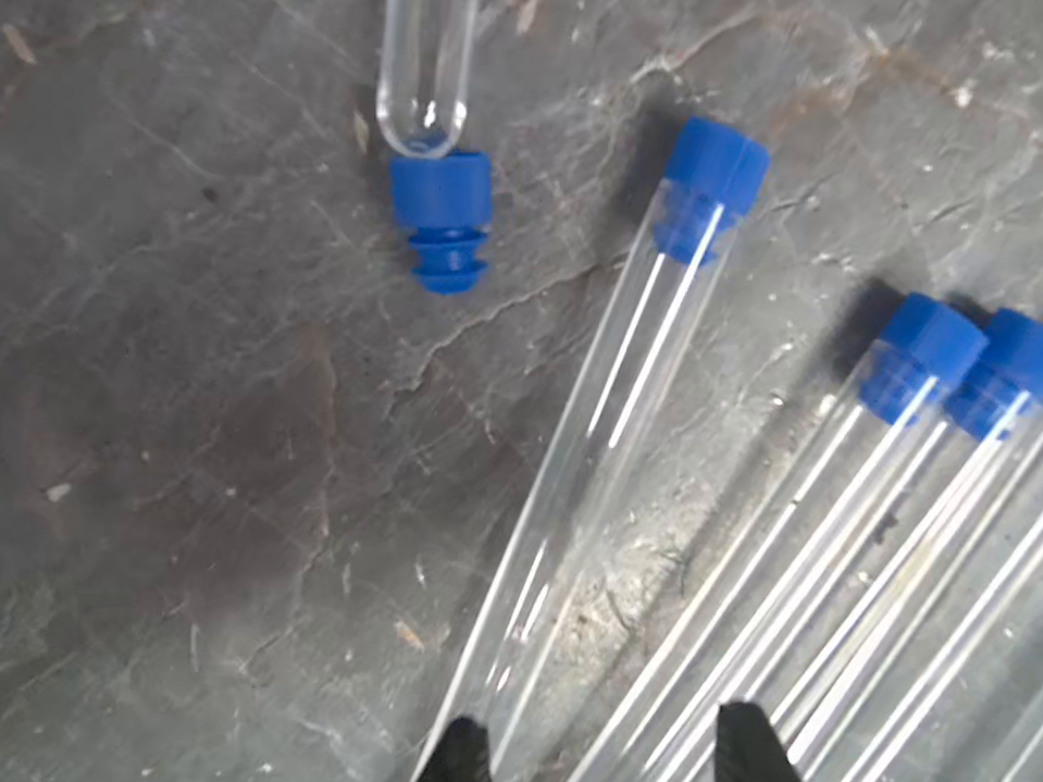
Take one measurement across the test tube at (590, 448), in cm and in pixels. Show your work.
Physical span ~ 1.6 cm
Opposite edges: (554, 434), (631, 466)
Apparent span = sqrt((631 - 554)**2 + (466 - 434)**2) = 83 px
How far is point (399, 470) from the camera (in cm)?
13.3
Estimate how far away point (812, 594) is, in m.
0.145
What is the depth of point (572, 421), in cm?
13.5
